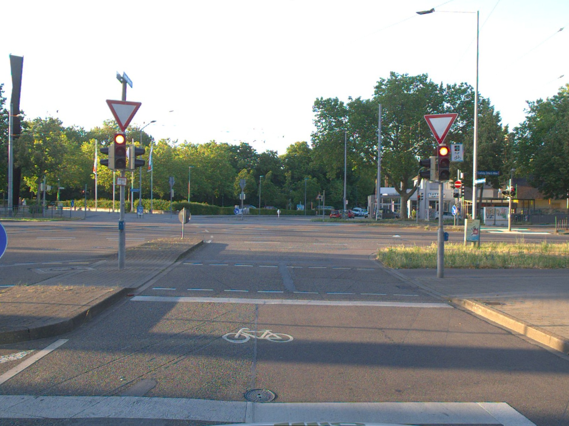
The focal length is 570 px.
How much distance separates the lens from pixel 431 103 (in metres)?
67.0

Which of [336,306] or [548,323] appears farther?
[336,306]

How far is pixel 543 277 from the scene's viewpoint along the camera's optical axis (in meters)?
13.9

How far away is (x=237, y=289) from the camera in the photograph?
37.6ft

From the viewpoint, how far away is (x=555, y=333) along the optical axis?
23.5 feet

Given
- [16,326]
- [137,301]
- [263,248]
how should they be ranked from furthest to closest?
1. [263,248]
2. [137,301]
3. [16,326]

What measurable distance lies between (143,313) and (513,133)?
67.9m

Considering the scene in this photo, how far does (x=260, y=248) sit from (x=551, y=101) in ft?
196

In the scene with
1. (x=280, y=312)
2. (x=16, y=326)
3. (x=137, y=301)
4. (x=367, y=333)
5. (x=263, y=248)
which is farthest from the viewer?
(x=263, y=248)

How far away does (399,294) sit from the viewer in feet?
37.2

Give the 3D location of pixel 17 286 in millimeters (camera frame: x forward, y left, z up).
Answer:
(11183, 5182, -1365)

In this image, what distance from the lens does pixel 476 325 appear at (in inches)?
324

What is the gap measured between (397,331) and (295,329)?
136 centimetres

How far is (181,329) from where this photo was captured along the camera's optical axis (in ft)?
24.6

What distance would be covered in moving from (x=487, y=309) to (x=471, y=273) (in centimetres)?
578

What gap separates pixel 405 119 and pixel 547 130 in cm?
1694

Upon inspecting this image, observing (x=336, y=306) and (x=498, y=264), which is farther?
(x=498, y=264)

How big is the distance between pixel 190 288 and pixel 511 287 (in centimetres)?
660

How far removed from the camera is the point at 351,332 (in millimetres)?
7470

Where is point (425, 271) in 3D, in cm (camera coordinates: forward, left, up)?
(1534, -377, -150)

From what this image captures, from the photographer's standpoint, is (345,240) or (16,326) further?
(345,240)

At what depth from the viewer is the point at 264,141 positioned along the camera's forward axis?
132ft

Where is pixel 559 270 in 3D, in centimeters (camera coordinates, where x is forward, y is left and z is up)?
(1565, -754, -150)
